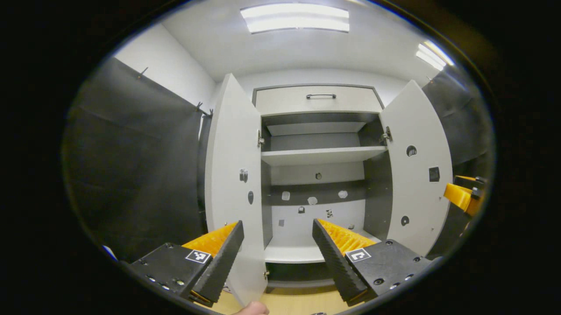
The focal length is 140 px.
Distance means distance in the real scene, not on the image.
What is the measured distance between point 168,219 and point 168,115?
744 mm

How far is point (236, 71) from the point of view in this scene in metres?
1.630

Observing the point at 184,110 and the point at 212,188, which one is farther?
the point at 184,110

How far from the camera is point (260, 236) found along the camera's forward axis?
35.8cm

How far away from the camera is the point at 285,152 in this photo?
0.460 metres

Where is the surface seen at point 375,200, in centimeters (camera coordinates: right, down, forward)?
(42.0, 20.0, 48.4)

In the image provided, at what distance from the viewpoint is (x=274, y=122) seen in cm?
54.1

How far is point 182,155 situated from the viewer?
785mm

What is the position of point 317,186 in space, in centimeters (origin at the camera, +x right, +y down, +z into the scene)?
(18.1, 14.1, 64.3)

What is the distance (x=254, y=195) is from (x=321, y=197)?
1.293 ft

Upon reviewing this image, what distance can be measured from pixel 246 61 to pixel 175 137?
5.244ft

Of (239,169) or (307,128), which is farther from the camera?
(307,128)

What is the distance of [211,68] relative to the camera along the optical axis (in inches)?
57.39

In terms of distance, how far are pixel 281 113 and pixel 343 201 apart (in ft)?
1.773

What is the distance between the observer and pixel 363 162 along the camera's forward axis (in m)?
0.628

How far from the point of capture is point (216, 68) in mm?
1467

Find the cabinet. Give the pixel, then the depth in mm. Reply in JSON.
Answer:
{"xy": [319, 155], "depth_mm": 487}

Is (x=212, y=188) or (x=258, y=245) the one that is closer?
(x=212, y=188)
